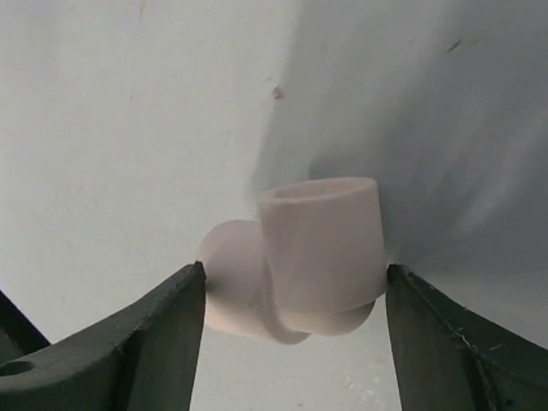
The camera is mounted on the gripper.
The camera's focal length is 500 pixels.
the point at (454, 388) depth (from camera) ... 3.2 inches
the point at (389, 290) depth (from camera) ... 5.5 inches
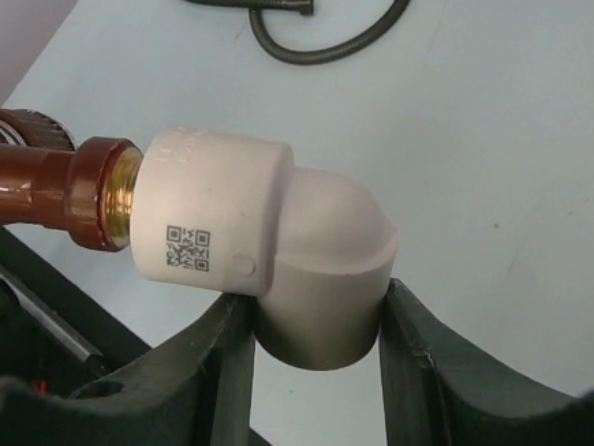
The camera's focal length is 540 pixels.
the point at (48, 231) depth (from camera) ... 22.9 inches
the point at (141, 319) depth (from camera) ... 20.1 inches
